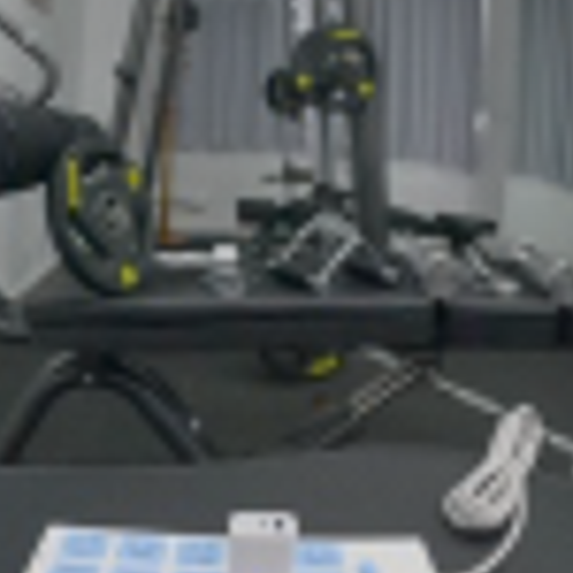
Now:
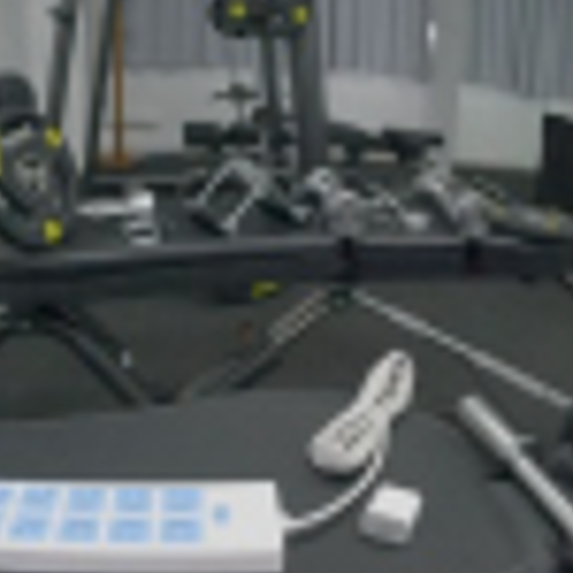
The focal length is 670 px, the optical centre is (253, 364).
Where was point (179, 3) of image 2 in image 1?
[232, 83]
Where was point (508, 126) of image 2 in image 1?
[553, 217]
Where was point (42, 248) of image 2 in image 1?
[117, 292]
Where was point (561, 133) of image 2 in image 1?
out of view
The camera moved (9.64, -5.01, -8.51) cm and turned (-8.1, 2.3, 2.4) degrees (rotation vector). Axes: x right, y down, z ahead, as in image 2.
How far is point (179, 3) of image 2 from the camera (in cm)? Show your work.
Match in image 1: (232, 83)
Lens distortion: too large to triangulate
Estimated depth ≈ 408.4 cm
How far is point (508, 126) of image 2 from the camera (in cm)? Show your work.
Match in image 1: (553, 217)
Lens distortion: too large to triangulate
Estimated depth ≈ 469.5 cm
